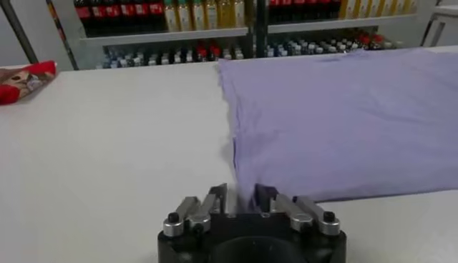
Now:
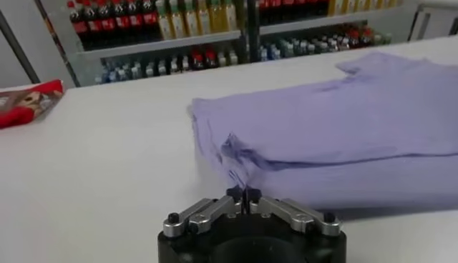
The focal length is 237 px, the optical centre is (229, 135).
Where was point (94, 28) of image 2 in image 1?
[97, 14]
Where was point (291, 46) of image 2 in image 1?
[299, 47]
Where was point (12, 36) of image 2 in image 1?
[14, 17]
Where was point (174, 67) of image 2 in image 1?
[177, 60]
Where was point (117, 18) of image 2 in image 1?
[122, 6]
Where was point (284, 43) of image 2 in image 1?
[292, 44]
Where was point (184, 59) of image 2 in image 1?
[189, 53]
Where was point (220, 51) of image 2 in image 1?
[225, 48]
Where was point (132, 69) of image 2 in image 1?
[135, 60]
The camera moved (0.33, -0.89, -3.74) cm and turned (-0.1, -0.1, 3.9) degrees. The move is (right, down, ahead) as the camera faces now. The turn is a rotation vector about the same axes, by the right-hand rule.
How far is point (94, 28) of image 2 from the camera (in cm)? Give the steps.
Match in image 1: (97, 14)
Lens distortion: small
With the camera's turn undone = (97, 14) rotated by (0.1, 0.1, -3.9) degrees = (89, 23)
Shift in x = 89 - 94 = -5 px, too small to triangulate
Estimated depth ≈ 122.6 cm
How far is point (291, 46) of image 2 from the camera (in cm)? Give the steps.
Match in image 1: (299, 47)
Lens distortion: small
With the camera's turn undone = (299, 47) rotated by (0.1, 0.1, -3.9) degrees = (293, 42)
Shift in y = 42 - 46 = -4 px, too small to triangulate
Estimated depth ≈ 142.6 cm
